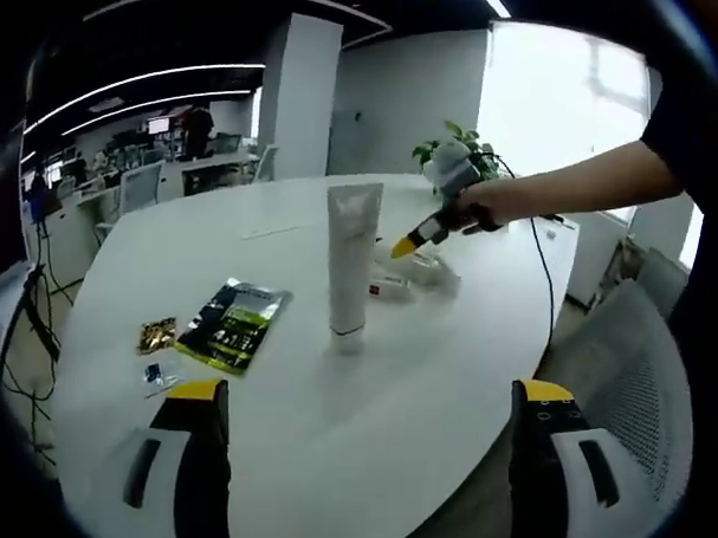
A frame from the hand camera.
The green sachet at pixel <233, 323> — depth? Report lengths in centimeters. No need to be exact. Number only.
30
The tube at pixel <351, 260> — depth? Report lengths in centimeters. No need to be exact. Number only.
22
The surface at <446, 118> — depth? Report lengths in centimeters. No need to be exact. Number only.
229
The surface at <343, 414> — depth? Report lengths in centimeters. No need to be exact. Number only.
21
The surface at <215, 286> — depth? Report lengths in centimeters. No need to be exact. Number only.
36
